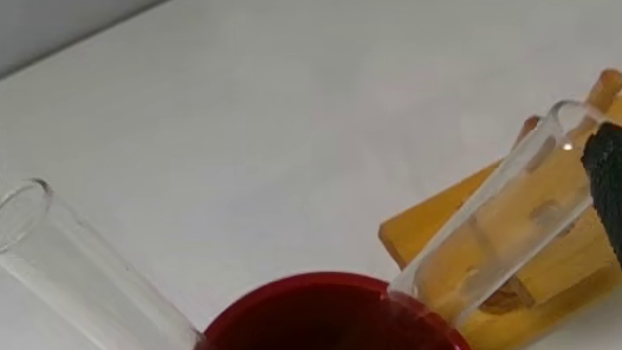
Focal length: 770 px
Which is farther away in this picture, the surface at 232,163 or the surface at 302,329?
surface at 232,163

how far away is the surface at 389,277 from the camera in this shot
Use cm. Number only.
29.7

60 cm: is the surface at 392,46 farther than that from the camera? (Y/N)
N

